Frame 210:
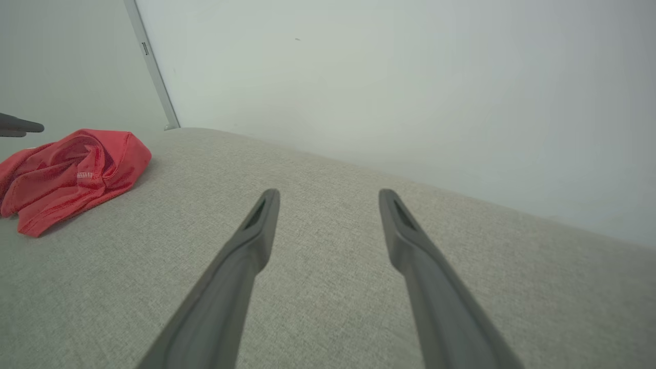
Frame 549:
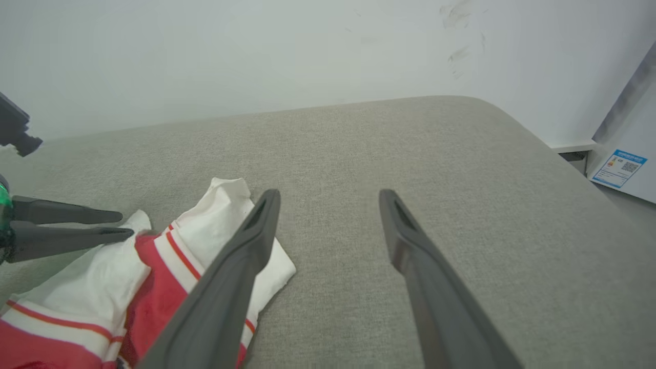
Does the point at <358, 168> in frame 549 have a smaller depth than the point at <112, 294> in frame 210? No
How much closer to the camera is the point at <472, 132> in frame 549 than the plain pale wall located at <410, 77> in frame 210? 65 mm
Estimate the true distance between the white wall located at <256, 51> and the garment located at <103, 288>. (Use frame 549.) 513 mm
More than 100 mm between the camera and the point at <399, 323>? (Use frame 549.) Yes
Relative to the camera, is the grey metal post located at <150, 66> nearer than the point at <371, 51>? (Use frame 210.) No
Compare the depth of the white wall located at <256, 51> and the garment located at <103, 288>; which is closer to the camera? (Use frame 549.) The garment
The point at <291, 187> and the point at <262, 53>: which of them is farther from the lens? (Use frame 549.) The point at <262, 53>
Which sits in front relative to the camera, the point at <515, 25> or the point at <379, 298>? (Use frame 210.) The point at <379, 298>
